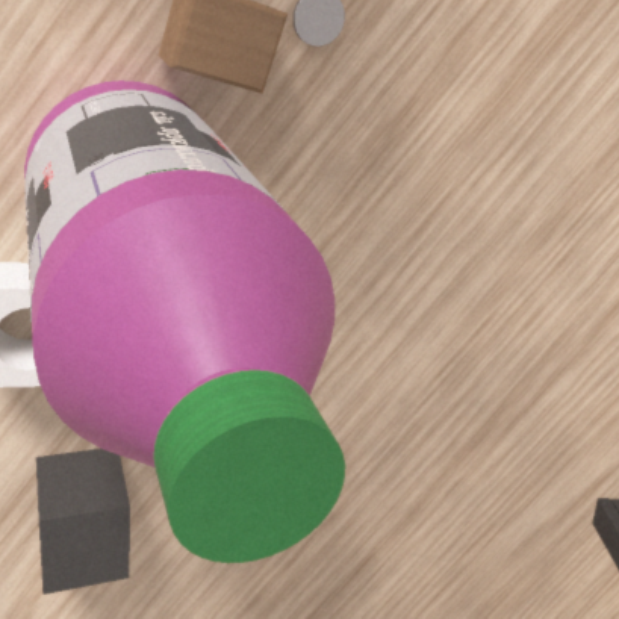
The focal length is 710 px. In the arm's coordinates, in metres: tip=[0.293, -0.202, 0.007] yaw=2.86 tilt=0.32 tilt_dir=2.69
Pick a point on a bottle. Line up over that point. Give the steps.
Bottle: pixel (180, 318)
Where the gripper would land: (254, 468)
Error right in the picture: about -0.009 m
Error up in the picture: about 0.025 m
Picture right, in the arm's axes = (cos(yaw), sin(yaw)) = (cos(2.86), sin(2.86)) = (-0.961, 0.278)
Picture up, in the arm's axes = (-sin(yaw), cos(yaw)) = (-0.278, -0.961)
Move = error right * picture right + error up * picture up = -0.009 * (-0.961, 0.278) + 0.025 * (-0.278, -0.961) = (0.002, -0.027) m
Goal = tip + move = (0.293, -0.202) + (0.002, -0.027) = (0.295, -0.229) m
Length of the move = sqrt(0.002^2 + (-0.027)^2) = 0.027 m
Already lined up (within 0.02 m)? 0.027 >= 0.02, so no
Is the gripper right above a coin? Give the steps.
Coin: pixel (318, 17)
Where the gripper would land: (254, 468)
Error right in the picture: about 0.069 m
Error up in the picture: about 0.057 m
Picture right, in the arm's axes = (cos(yaw), sin(yaw)) = (cos(2.86), sin(2.86)) = (-0.961, 0.278)
Picture up, in the arm's axes = (-sin(yaw), cos(yaw)) = (-0.278, -0.961)
Move = error right * picture right + error up * picture up = 0.069 * (-0.961, 0.278) + 0.057 * (-0.278, -0.961) = (-0.082, -0.036) m
Goal = tip + move = (0.293, -0.202) + (-0.082, -0.036) = (0.211, -0.238) m
Length of the move = sqrt((-0.082)^2 + (-0.036)^2) = 0.090 m
Lined up (within 0.02 m)? 0.090 >= 0.02, so no
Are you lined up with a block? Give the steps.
Block: pixel (221, 35)
Where the gripper would land: (254, 468)
Error right in the picture: about 0.028 m (measured parallel to the ground, though from here the point appears left of the landing spot)
Error up in the picture: about 0.057 m
Picture right, in the arm's axes = (cos(yaw), sin(yaw)) = (cos(2.86), sin(2.86)) = (-0.961, 0.278)
Picture up, in the arm's axes = (-sin(yaw), cos(yaw)) = (-0.278, -0.961)
Move = error right * picture right + error up * picture up = 0.028 * (-0.961, 0.278) + 0.057 * (-0.278, -0.961) = (-0.043, -0.047) m
Goal = tip + move = (0.293, -0.202) + (-0.043, -0.047) = (0.250, -0.249) m
Length of the move = sqrt((-0.043)^2 + (-0.047)^2) = 0.064 m
Lined up (within 0.02 m)? 0.064 >= 0.02, so no
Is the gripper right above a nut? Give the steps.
Nut: pixel (0, 347)
Where the gripper would land: (254, 468)
Error right in the picture: about -0.053 m
Error up in the picture: about -0.047 m (measured parallel to the ground, though from here the point appears above the landing spot)
Picture right, in the arm's axes = (cos(yaw), sin(yaw)) = (cos(2.86), sin(2.86)) = (-0.961, 0.278)
Picture up, in the arm's axes = (-sin(yaw), cos(yaw)) = (-0.278, -0.961)
Move = error right * picture right + error up * picture up = -0.053 * (-0.961, 0.278) + (-0.047) * (-0.278, -0.961) = (0.064, 0.030) m
Goal = tip + move = (0.293, -0.202) + (0.064, 0.030) = (0.357, -0.172) m
Length of the move = sqrt(0.064^2 + 0.030^2) = 0.071 m
Lined up (within 0.02 m)? 0.071 >= 0.02, so no
